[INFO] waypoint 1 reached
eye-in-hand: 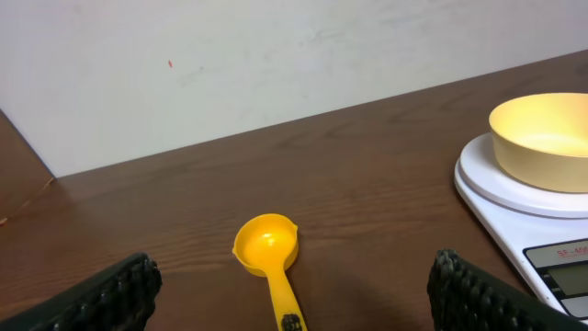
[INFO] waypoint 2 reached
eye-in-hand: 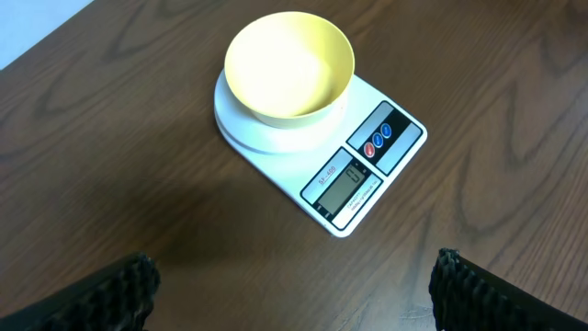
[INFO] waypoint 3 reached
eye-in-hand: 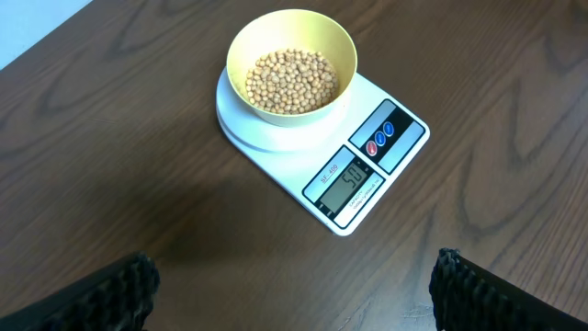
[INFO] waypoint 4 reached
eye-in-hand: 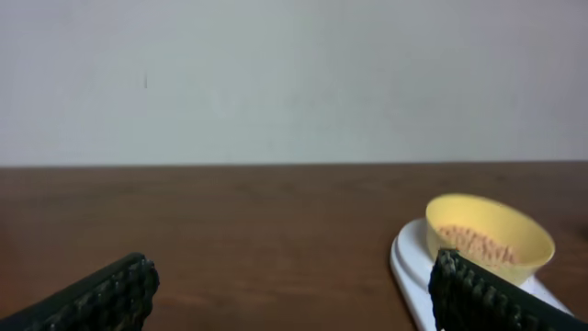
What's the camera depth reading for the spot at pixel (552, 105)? I'd say 65.9 cm.
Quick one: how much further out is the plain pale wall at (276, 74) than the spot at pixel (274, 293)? Roughly 24.2 cm.
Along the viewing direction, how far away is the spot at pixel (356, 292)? 32.9 cm or so.
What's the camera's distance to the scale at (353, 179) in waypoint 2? About 29.7 cm from the camera.
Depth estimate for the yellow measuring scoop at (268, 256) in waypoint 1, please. Depth: 31.2 cm.
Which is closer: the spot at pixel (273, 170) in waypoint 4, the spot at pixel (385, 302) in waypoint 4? The spot at pixel (385, 302) in waypoint 4.
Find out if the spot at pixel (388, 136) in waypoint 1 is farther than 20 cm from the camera yes
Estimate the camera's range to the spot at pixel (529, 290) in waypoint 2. 27.1 cm or so.
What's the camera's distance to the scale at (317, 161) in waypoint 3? 29.9 cm.
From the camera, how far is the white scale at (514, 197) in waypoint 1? 26.2 cm from the camera.
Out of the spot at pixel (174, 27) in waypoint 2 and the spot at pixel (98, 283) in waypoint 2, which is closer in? The spot at pixel (98, 283) in waypoint 2 is the nearer one.
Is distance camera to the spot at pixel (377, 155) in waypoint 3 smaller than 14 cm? no
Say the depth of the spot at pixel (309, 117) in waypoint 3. Somewhere near 25.8 cm.
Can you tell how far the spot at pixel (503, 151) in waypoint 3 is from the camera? I'd estimate 31.7 cm.
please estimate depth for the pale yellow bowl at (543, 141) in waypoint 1 That's 30.1 cm.
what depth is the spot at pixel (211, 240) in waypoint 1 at About 36.1 cm.
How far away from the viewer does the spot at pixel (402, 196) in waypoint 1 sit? Somewhere near 34.5 cm.
